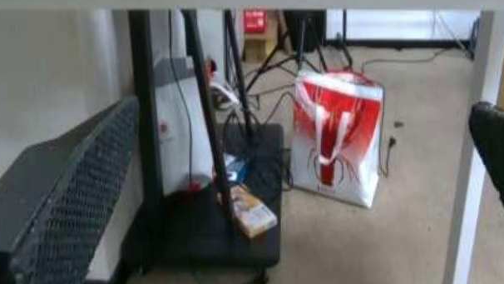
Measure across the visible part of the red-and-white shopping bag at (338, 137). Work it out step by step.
Actual size ≈ 28.0 cm
Edges: (293, 135), (379, 140)
Size in the image = √((379 − 293)² + (140 − 135)²) = 86 px
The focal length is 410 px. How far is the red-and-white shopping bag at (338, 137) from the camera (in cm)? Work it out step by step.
Distance from the camera = focal length × actual size / size in the image = 410 × 28.0 / 86 = 133.5 cm
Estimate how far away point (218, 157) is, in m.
1.03
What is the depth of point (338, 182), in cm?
132.8
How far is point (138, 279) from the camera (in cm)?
106.3
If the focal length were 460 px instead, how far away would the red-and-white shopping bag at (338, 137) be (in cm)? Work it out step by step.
Distance from the camera = focal length × actual size / size in the image = 460 × 28.0 / 86 = 149.8 cm
